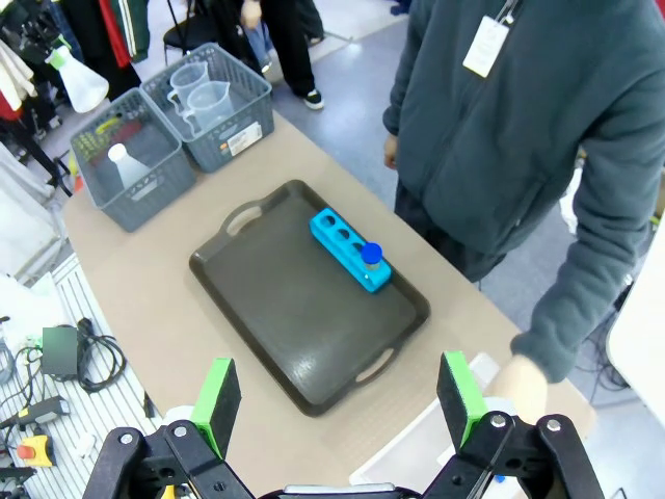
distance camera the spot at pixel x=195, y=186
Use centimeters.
Somewhere near 80.7 cm.

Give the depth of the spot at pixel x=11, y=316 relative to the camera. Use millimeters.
668 mm from the camera.

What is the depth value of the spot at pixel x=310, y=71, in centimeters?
Estimated at 198.5 cm.

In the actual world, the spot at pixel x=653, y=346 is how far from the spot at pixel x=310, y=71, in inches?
approx 80.7 in

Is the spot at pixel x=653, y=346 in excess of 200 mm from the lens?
yes

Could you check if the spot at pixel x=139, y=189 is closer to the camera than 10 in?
no

